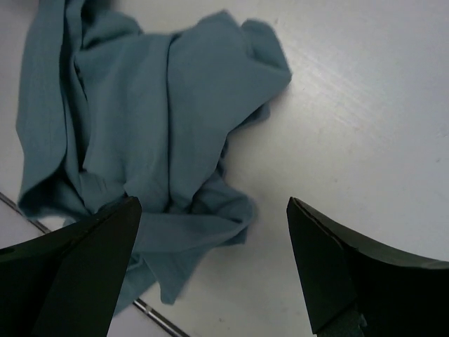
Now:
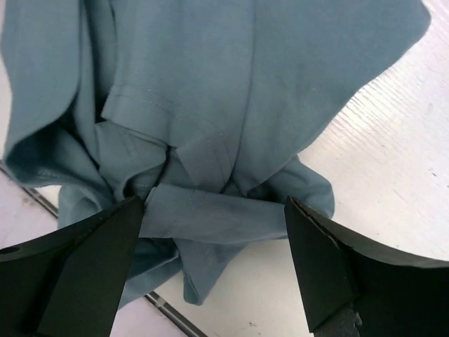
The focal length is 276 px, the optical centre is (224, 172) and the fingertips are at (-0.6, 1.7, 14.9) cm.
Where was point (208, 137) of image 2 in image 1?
[148, 173]
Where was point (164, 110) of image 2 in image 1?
[119, 160]
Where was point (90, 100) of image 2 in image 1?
[75, 158]
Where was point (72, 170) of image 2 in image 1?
[66, 206]
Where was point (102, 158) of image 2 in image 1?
[83, 196]
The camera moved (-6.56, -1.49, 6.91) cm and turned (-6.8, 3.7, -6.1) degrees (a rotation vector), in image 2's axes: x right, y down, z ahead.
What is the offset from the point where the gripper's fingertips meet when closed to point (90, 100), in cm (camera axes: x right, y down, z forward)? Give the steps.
Same point in image 1: (75, 158)
Lens distortion: small
Corrected for the turn = (75, 158) rotated by (6.8, -3.7, 6.1) degrees = (53, 106)
Shift in x = 53 - 90 = -37 px
Pixels from centre = 53 - 224 = -171 px
Depth = (focal length × move right - pixels from centre × move ahead) / shift = (276 × (-6.56) - (-171) × 6.91) / (-37) = (-1810.56 - (-1181.61)) / (-37) = -628.95 / (-37) = 17.0 cm
Right of the camera = (x - centre x) × depth / focal length = (90 - 224) × 17.0 / 276 = -8.3 cm
Down from the camera = (y - centre y) × depth / focal length = (100 - 172) × 17.0 / 276 = -4.4 cm
From the fingertips = (right, down, depth) - fingertips = (-8.3, -4.4, 17.0) - (-0.6, 1.7, 14.9) = (-7.7, -6.1, 2.1) cm
Between the fingers? no
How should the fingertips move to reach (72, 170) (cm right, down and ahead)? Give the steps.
Same point in image 1: (66, 206)
Lens distortion: small
Corrected for the turn = (66, 206) rotated by (6.8, -3.7, 6.1) degrees = (41, 155)
Shift in x = 41 - 72 = -31 px
Pixels from centre = 41 - 224 = -183 px
Depth = (focal length × move right - pixels from centre × move ahead) / shift = (276 × (-6.56) - (-183) × 6.91) / (-31) = (-1810.56 - (-1264.53)) / (-31) = -546.03 / (-31) = 17.6 cm
Right of the camera ≈ -9.8 cm
Down from the camera ≈ -0.2 cm
From the fingertips = (right, down, depth) - fingertips = (-9.8, -0.2, 17.6) - (-0.6, 1.7, 14.9) = (-9.2, -1.9, 2.7) cm
Between the fingers? no
